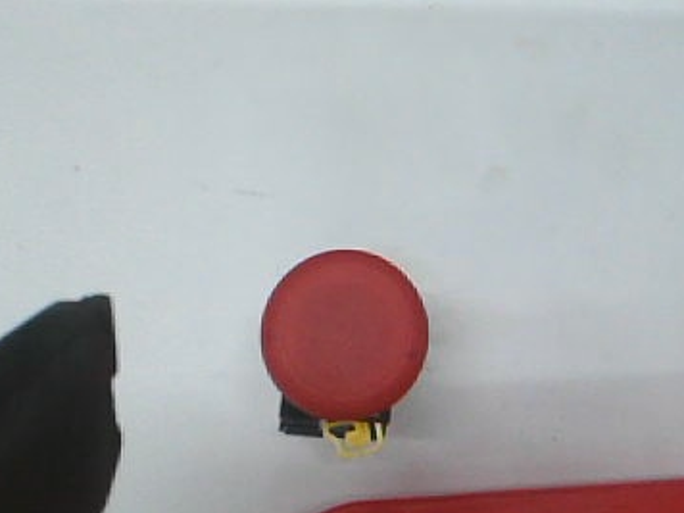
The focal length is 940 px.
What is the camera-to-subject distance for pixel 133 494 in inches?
10.97

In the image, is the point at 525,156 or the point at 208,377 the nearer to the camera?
the point at 208,377

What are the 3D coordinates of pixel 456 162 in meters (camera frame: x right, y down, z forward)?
(0.038, -0.031, 0.311)

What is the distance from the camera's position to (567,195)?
31.0 centimetres

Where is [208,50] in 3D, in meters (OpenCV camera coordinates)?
(-0.045, -0.069, 0.318)

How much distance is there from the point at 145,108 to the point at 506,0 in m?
0.132

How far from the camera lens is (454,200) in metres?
0.307

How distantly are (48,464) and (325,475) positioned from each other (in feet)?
0.639

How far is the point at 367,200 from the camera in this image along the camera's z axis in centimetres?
30.6

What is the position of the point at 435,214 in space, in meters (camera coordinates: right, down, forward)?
(0.030, -0.014, 0.306)

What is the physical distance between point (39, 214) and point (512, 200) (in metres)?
0.149

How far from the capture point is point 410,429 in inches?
11.19

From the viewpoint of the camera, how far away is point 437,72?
0.320 m

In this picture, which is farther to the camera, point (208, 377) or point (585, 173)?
point (585, 173)

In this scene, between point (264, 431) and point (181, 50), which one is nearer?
point (264, 431)

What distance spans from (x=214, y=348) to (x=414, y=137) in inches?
3.68

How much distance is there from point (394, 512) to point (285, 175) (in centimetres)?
11.2

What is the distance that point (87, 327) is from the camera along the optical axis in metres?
0.101

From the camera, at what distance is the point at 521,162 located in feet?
1.024

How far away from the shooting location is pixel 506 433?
0.284 m

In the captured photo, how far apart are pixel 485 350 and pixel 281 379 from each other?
0.095 m
